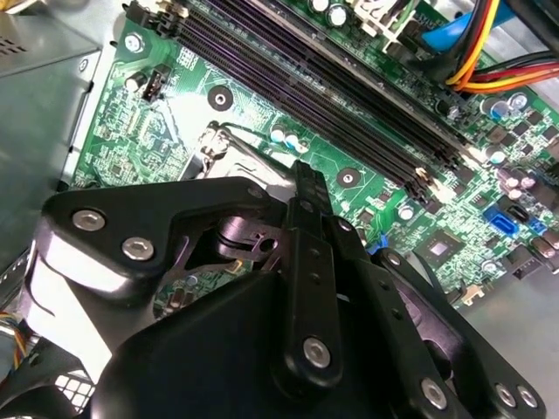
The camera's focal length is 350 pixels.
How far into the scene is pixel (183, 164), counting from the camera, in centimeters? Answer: 18
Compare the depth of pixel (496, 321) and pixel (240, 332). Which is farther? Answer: pixel (496, 321)
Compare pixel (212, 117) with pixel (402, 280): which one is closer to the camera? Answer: pixel (402, 280)
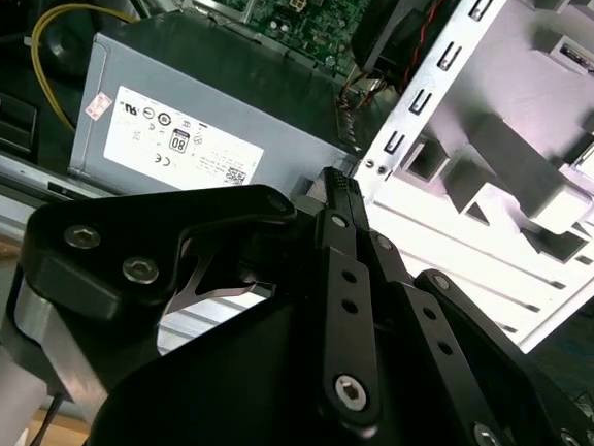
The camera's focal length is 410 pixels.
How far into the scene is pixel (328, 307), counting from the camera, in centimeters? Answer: 8
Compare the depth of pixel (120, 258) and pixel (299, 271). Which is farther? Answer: pixel (299, 271)
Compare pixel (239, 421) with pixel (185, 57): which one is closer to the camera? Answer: pixel (239, 421)
